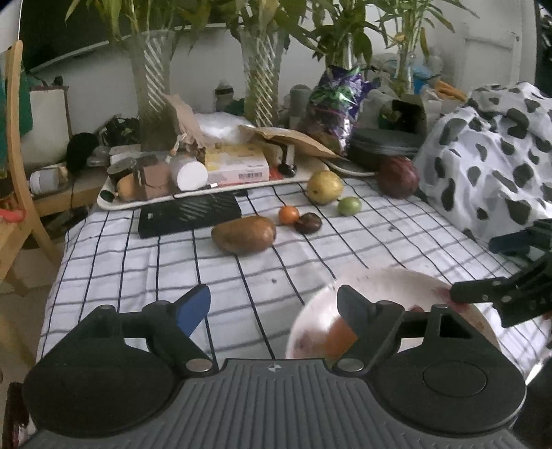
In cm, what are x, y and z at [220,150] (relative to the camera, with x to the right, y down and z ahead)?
(-10.0, -14.9, 46.2)

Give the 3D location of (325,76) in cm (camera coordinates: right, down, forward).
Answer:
(12.4, -36.5, 52.7)

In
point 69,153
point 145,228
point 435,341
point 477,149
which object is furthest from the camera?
point 69,153

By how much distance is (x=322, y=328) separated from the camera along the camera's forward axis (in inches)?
7.88

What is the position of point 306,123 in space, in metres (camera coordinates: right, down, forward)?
(0.070, -0.232, 0.525)

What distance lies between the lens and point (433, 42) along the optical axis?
92.5cm

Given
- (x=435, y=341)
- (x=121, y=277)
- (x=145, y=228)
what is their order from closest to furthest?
(x=435, y=341) < (x=121, y=277) < (x=145, y=228)

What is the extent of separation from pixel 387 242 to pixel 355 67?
0.380 metres

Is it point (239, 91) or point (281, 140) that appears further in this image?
point (239, 91)

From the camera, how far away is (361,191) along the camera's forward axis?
439 mm

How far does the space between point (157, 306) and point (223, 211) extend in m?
0.266

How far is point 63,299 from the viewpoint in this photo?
0.210 meters

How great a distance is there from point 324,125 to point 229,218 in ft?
0.979

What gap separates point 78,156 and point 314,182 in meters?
0.717

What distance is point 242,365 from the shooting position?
0.201ft

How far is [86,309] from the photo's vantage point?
0.684 feet

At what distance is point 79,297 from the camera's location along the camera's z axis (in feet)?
0.720

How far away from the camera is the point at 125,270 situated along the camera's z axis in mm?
261

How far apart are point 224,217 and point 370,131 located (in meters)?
0.387

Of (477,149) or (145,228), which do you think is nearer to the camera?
(145,228)

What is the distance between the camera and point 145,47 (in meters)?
0.353

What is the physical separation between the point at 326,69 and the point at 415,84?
0.678 metres

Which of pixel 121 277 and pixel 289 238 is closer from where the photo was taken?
pixel 121 277
